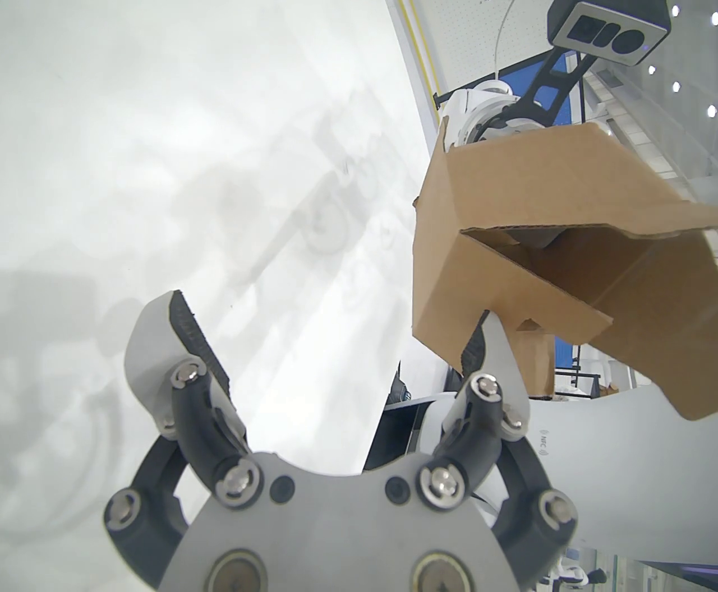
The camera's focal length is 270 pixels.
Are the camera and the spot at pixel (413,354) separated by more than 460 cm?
no

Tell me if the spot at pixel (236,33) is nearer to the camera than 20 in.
yes

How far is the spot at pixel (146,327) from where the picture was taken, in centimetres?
around 9 cm

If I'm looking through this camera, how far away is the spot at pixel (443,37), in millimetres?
around 2157 mm

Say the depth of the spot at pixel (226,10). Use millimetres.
around 204 mm

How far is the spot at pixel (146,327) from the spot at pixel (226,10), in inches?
around 11 in

